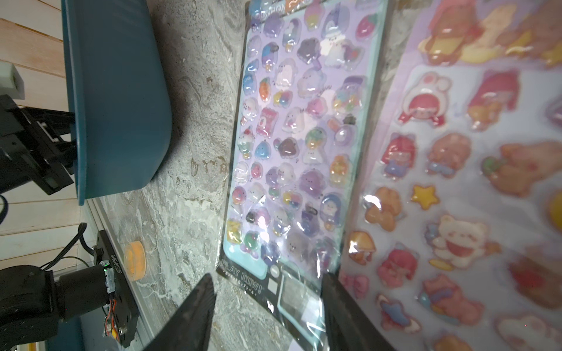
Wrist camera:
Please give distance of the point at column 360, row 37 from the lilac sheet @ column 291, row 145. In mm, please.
around 60 millimeters

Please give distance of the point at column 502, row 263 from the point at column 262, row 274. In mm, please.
around 116 millimeters

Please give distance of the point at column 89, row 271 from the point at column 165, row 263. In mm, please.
around 177 millimeters

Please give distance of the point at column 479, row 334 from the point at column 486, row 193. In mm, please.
around 48 millimeters

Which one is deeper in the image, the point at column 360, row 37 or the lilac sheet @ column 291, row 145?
the lilac sheet @ column 291, row 145

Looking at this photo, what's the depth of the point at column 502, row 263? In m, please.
around 0.068 meters

